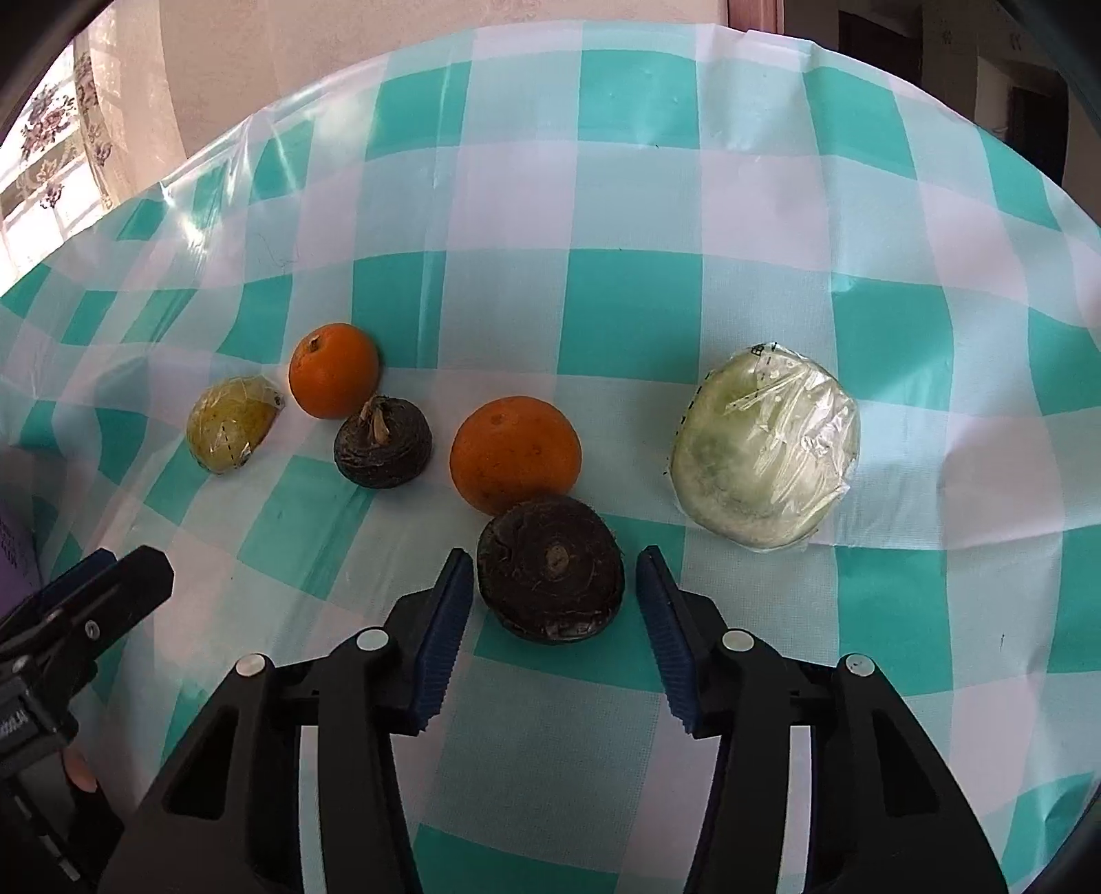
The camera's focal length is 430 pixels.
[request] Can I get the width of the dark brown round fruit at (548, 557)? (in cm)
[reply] Around 3.9 cm
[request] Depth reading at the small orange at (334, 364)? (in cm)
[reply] Around 16.3 cm
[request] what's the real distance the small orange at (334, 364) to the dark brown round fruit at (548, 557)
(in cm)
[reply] Around 12.6 cm
